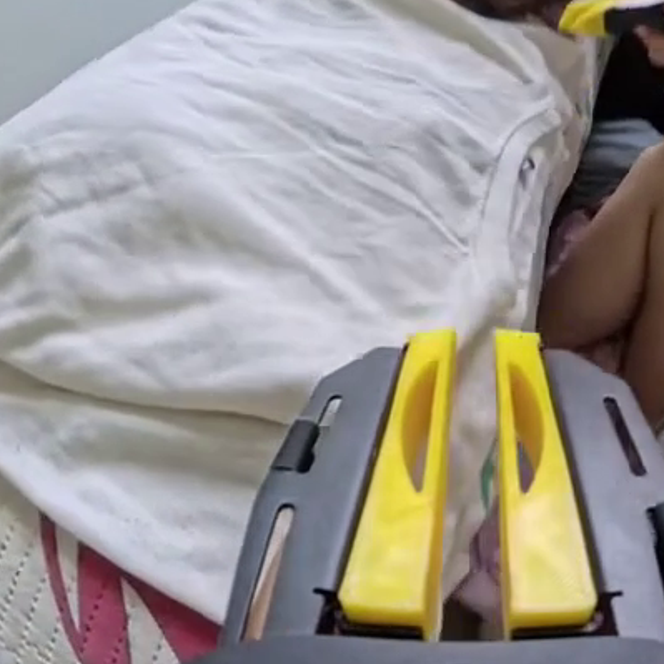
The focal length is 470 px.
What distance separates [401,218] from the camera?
0.242 m

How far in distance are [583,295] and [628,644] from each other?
50.0 centimetres

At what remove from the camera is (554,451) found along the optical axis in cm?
7.7

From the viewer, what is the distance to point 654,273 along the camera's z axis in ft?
1.260

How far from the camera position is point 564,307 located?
0.495 meters

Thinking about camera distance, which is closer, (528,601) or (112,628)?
(528,601)

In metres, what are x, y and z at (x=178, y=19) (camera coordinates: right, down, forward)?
(-0.136, -0.236, 0.317)

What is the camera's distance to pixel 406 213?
245 millimetres

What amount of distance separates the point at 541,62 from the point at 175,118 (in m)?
0.341

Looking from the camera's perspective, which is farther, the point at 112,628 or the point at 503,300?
the point at 503,300

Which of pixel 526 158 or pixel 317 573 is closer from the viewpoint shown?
pixel 317 573

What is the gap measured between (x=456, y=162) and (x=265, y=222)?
0.130 meters

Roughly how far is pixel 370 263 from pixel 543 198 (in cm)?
17.7

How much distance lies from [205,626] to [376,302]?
0.158 m

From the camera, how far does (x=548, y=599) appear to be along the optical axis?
56 millimetres

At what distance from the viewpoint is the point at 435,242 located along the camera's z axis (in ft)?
0.793

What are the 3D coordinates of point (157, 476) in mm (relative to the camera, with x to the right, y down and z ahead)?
(-80, 62, 200)

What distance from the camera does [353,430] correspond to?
0.300 ft

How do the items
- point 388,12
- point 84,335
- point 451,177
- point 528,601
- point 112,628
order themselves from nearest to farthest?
point 528,601, point 112,628, point 84,335, point 451,177, point 388,12

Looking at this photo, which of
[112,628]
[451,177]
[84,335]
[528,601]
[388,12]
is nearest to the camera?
[528,601]

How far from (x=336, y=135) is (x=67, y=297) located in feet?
0.563

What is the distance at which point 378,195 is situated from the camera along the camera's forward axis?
246 millimetres

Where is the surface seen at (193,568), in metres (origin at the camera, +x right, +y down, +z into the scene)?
(-0.060, 0.092, 0.175)
